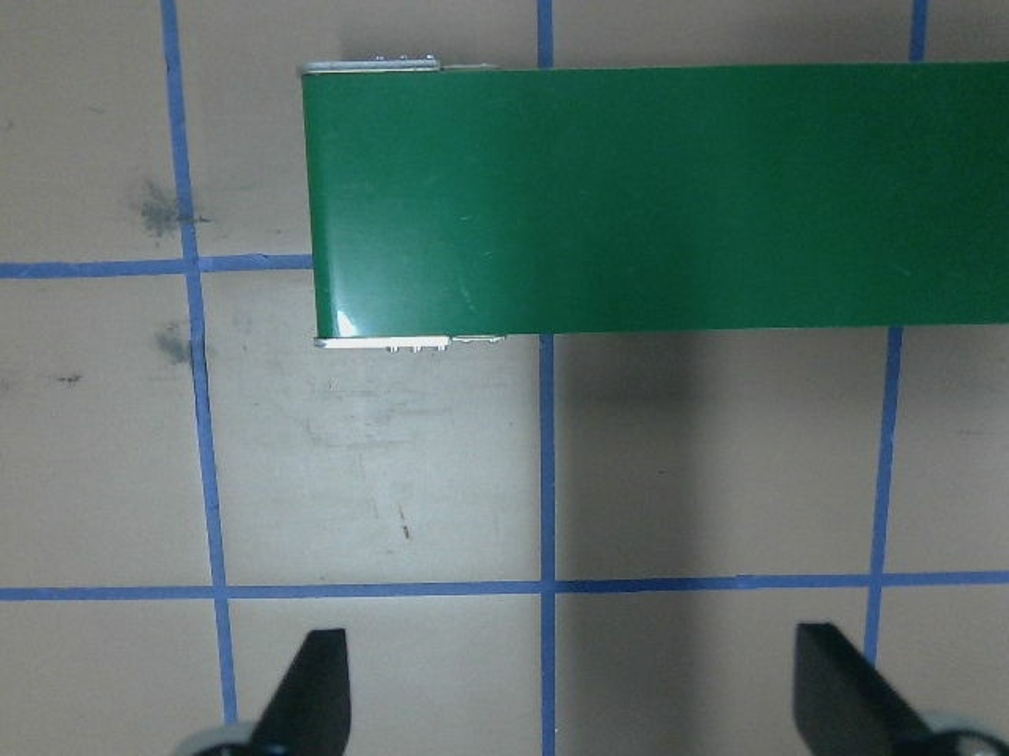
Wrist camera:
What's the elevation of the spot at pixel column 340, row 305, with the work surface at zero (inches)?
2.7 in
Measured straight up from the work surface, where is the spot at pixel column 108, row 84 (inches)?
0.0 in
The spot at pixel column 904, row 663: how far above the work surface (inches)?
0.0 in
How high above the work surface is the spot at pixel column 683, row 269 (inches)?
2.8 in
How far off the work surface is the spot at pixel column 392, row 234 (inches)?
2.7 in
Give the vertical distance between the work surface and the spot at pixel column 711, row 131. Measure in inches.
2.7 in
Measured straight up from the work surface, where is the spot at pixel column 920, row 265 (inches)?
2.8 in
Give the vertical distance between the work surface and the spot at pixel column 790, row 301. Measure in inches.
2.8 in
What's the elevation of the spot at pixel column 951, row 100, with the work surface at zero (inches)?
2.7 in
